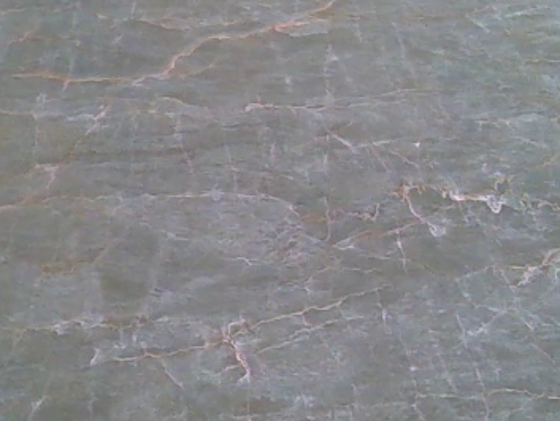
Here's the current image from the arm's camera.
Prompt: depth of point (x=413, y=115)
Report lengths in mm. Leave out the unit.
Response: 271

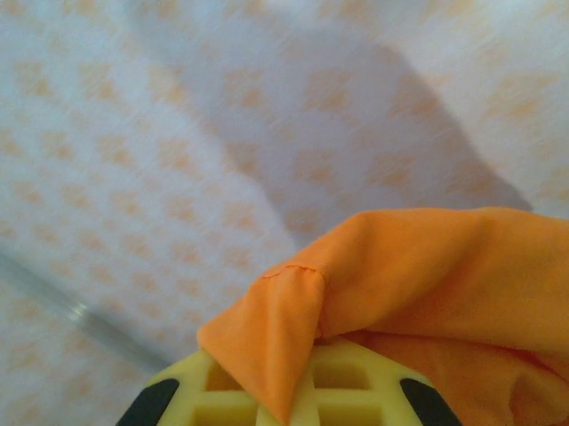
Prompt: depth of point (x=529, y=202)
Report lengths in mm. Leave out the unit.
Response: 399

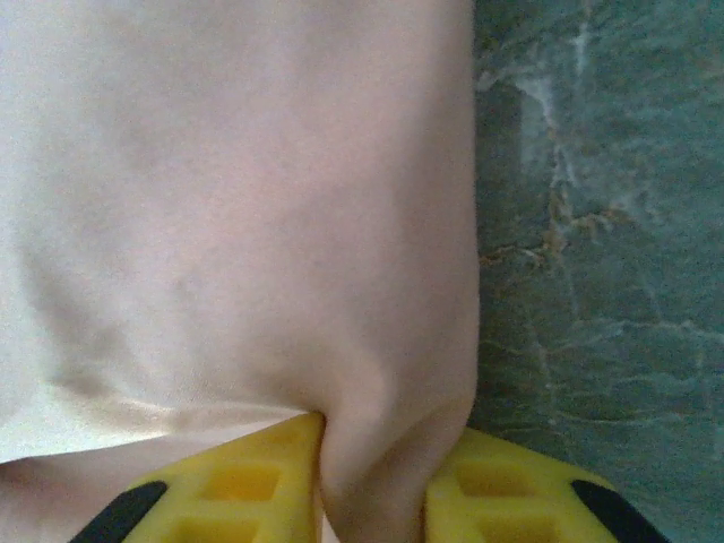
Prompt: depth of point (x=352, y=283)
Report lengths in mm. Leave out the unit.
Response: 70

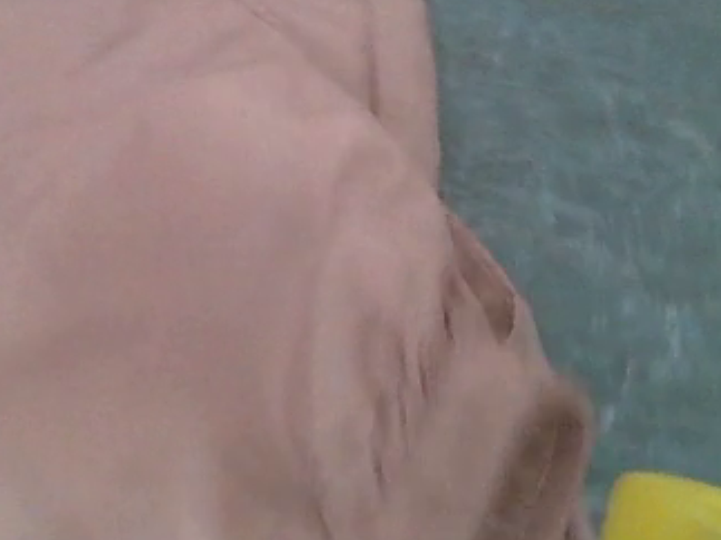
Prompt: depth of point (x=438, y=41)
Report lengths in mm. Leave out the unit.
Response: 376

